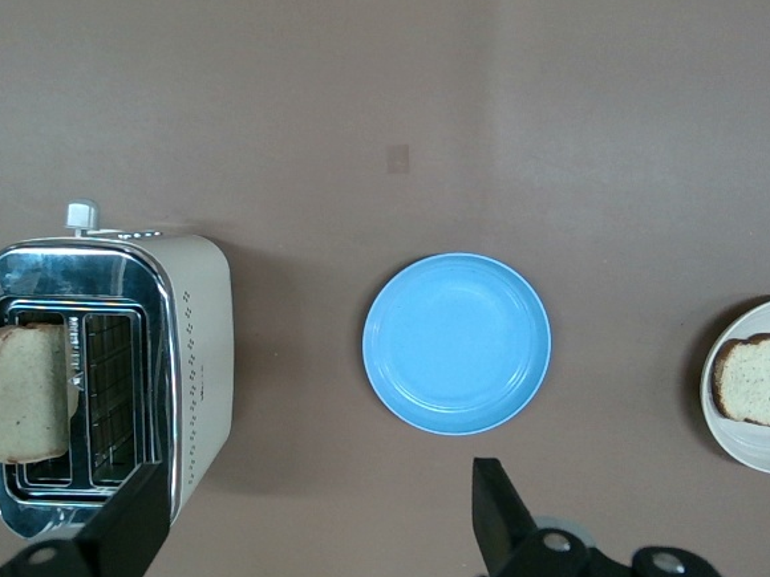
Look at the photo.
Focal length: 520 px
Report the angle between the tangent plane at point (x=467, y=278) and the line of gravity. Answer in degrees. 78
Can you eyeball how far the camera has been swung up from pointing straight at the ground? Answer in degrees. 9
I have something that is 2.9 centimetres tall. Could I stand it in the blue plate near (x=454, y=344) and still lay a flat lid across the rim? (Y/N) N.
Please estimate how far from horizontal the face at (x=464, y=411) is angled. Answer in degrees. 20
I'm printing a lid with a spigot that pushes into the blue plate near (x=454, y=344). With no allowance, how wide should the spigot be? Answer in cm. 18.5
